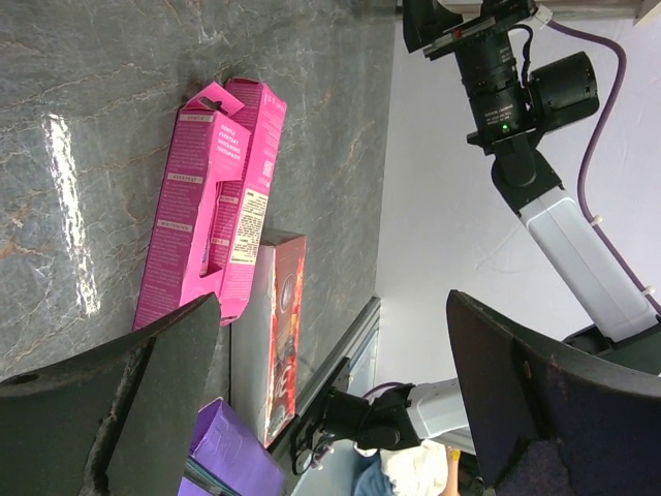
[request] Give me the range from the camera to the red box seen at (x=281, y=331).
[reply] roughly 13.9 in
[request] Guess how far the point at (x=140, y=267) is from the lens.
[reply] roughly 9.8 in
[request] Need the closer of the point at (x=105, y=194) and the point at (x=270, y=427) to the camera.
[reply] the point at (x=105, y=194)
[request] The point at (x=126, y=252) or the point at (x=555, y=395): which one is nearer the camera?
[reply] the point at (x=555, y=395)
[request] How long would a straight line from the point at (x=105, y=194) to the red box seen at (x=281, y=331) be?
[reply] roughly 7.3 in
